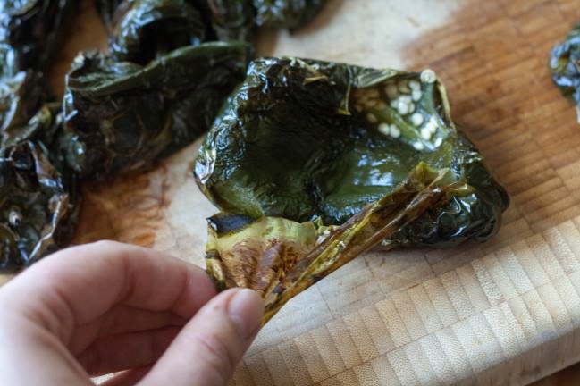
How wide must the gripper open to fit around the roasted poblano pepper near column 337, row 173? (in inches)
2.8 inches
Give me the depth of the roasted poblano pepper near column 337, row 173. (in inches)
14.8 inches
